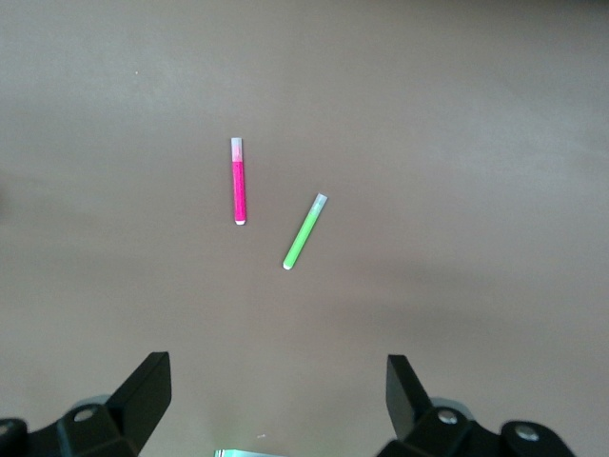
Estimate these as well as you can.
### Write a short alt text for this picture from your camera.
A pink marker and a green marker on a plain greyish-beige surface, with black gripper fingers at the bottom corners.

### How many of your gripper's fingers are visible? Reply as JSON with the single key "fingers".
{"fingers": 2}

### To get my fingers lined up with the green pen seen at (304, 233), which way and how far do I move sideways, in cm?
1.2 to the right

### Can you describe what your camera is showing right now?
Two markers, one bright pink and one green, lie apart on a plain greyish-beige surface. My two black gripper fingers reach in from the bottom corners. Between them, a bit of something pale teal peeks in at the bottom edge.

